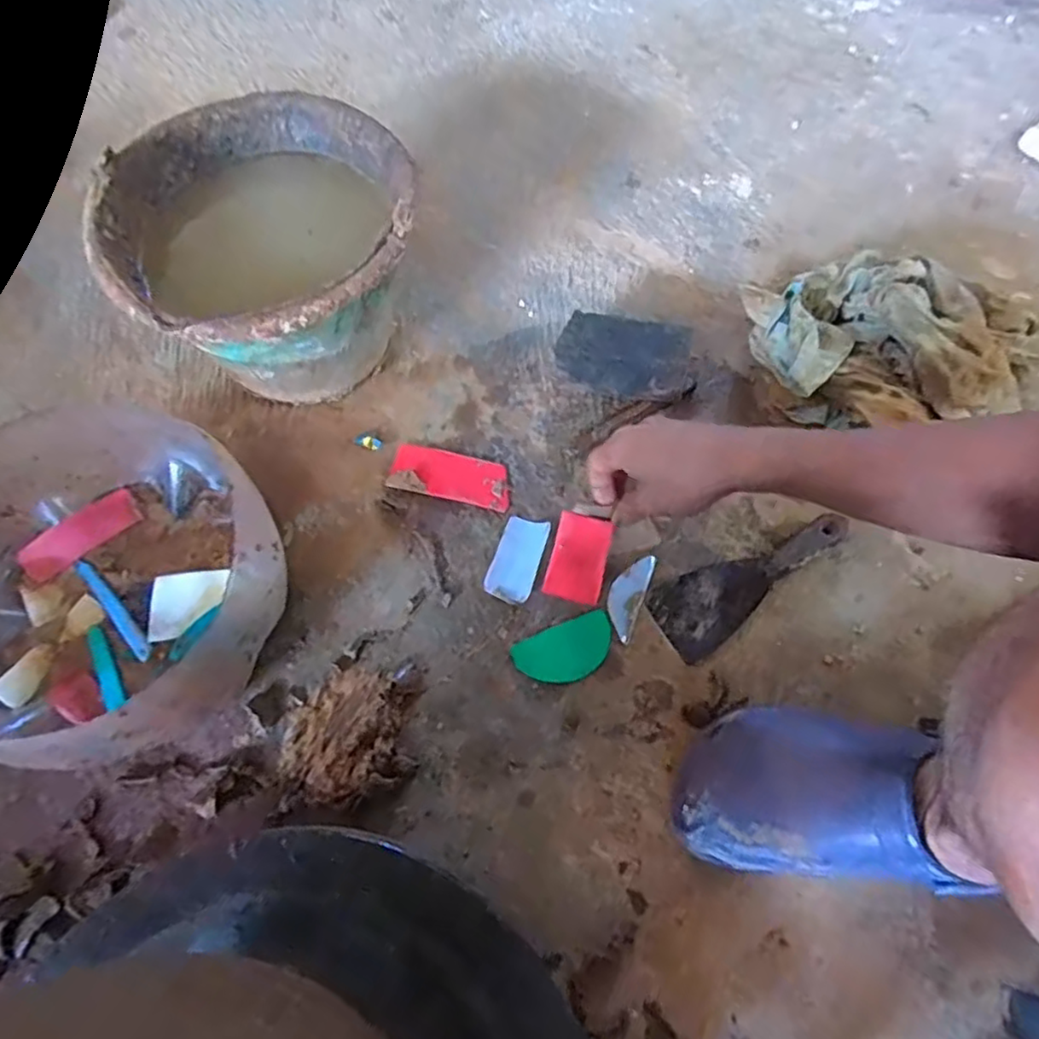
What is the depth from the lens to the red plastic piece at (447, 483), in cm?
60.0
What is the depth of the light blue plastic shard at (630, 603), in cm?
55.4
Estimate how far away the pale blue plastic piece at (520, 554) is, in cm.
56.5
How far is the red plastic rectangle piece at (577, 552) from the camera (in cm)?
55.5
